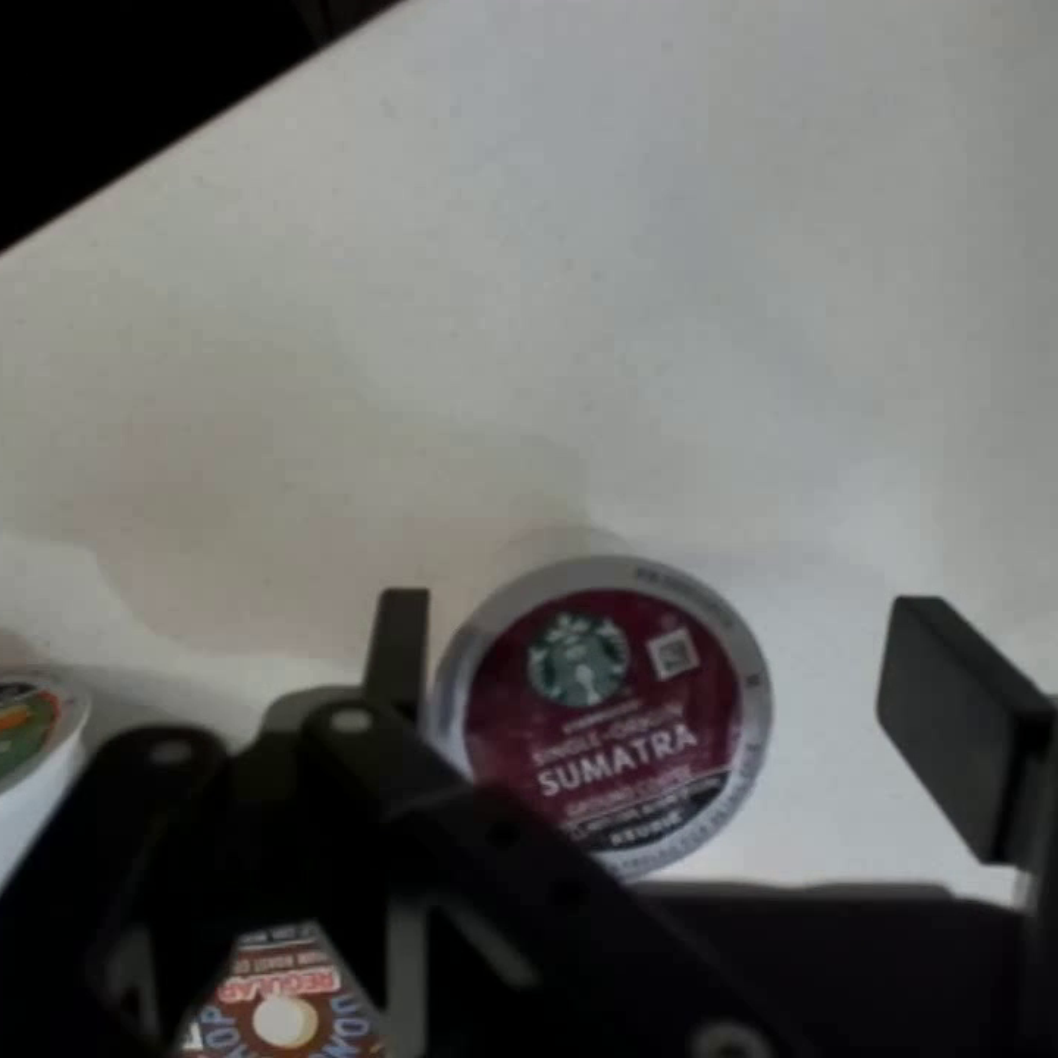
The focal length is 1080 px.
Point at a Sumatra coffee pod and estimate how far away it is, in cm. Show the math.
Pixel: (603, 678)
Endpoints: (478, 609), (749, 787)
Apparent span = sqrt((749 - 478)^2 + (787 - 609)^2) = 324 px
True span ≈ 5.6 cm
Distance = focal length * true span / apparent span = 1080 * 5.6 / 324 = 18.7 cm
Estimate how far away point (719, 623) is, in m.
0.18
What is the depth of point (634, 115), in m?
0.18
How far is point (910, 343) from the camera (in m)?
0.20
